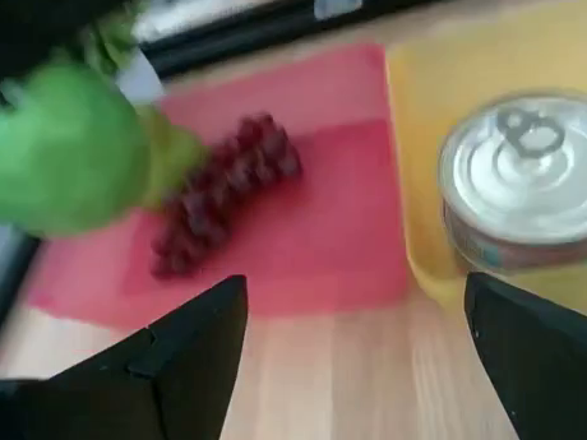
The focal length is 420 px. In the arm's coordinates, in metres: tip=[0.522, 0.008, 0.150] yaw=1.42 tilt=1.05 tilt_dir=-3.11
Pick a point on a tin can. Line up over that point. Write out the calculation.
Tin can: pixel (544, 175)
Where the gripper would land: (423, 415)
Gap right in the image ≈ 0.076 m
Gap up in the image ≈ 0.075 m
Image right, in the arm's axes = (cos(yaw), sin(yaw)) = (cos(1.42), sin(1.42)) = (0.150, 0.989)
Image up, in the arm's axes = (-sin(yaw), cos(yaw)) = (-0.989, 0.150)
Move = gap right * image right + gap up * image up = 0.076 * (0.150, 0.989) + 0.075 * (-0.989, 0.150) = (-0.063, 0.086) m
Target = tip + move = (0.522, 0.008) + (-0.063, 0.086) = (0.459, 0.094) m
Distance to move = sqrt((-0.063)^2 + 0.086^2) = 0.107 m
Lined up to begin with (within 0.02 m)? 0.107 >= 0.02, so no
